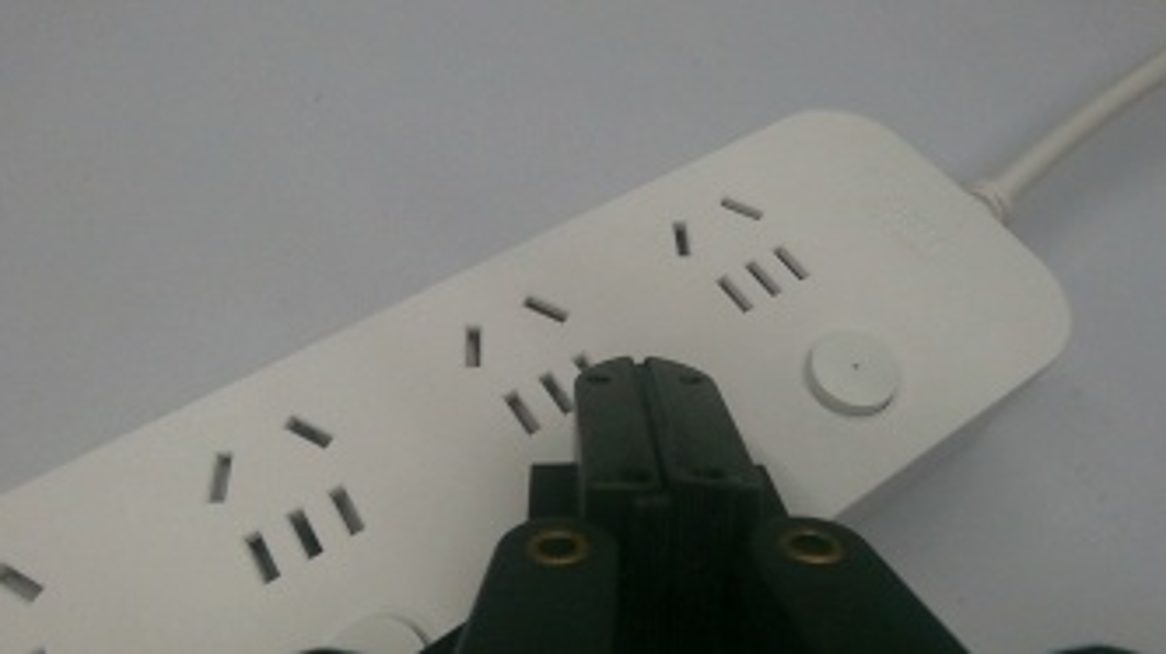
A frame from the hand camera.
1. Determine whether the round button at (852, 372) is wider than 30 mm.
no
